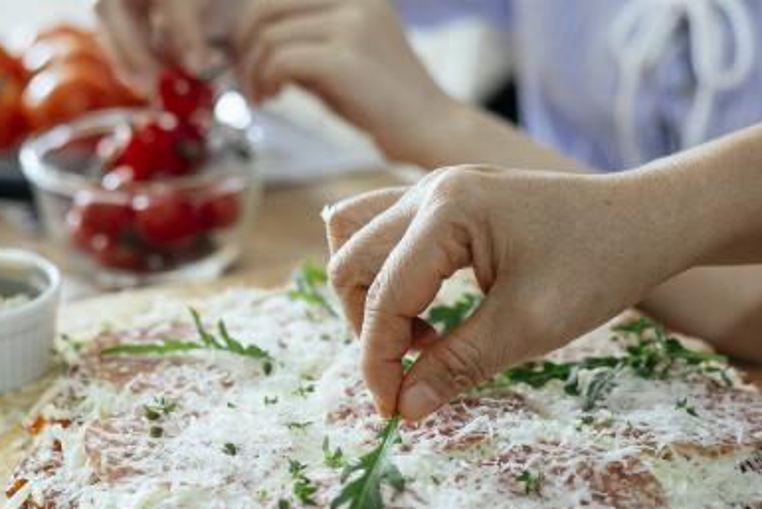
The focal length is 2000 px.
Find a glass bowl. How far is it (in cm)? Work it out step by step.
Position in the image: (141, 208)
Edges: (28, 181), (252, 222)
Size in pixels = √((252 - 28)² + (222 - 181)²) = 228 px
Physical size ≈ 11.9 cm
Depth = focal length · physical size / size in pixels = 2000 · 11.9 / 228 = 104.4 cm
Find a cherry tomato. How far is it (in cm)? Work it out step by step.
Position in the image: (161, 149)
Edges: (115, 157), (202, 141)
Size in pixels = √((202 - 115)² + (157 - 141)²) = 88 px
Physical size ≈ 4.7 cm
Depth = focal length · physical size / size in pixels = 2000 · 4.7 / 88 = 106.8 cm
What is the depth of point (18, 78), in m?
1.29
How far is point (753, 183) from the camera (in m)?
0.76
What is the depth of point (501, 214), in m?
0.74
